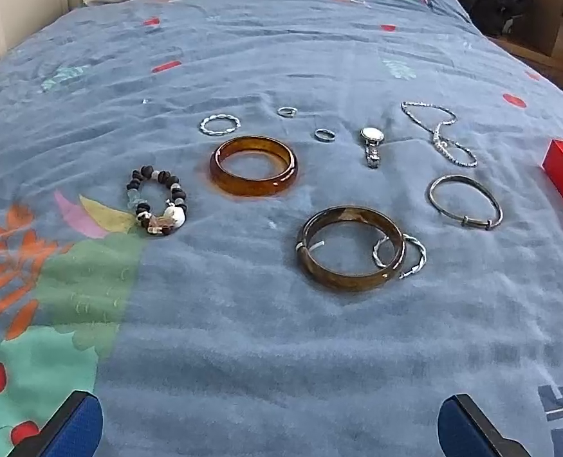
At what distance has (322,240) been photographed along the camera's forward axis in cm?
28.4

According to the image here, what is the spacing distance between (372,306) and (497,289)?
0.098 m

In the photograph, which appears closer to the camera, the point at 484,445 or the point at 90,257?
the point at 484,445

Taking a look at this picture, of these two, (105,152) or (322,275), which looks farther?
(105,152)

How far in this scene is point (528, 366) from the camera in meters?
0.208

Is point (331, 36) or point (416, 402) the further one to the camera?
point (331, 36)

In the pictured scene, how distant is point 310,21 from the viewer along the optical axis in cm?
79.6

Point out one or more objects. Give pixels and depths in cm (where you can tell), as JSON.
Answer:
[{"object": "dark brown bangle", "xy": [352, 248]}, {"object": "amber bangle", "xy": [253, 166]}, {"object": "silver chain", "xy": [439, 139]}, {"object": "watch", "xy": [371, 142], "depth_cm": 38.5}, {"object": "silver bangle", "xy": [464, 201]}, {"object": "bead bracelet", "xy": [157, 201]}]

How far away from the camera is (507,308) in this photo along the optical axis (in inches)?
9.44

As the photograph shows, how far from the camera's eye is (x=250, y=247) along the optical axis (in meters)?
0.275

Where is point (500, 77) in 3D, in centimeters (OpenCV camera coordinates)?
(42.9, -31.1, 65.8)

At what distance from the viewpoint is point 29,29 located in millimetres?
1291

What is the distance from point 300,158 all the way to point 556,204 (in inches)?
10.35

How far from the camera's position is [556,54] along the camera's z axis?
1.381m

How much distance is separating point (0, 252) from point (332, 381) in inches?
10.67

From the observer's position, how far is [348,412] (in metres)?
0.188

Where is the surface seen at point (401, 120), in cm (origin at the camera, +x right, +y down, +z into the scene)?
(13.5, -12.5, 42.6)

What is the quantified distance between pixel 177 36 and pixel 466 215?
60.6cm
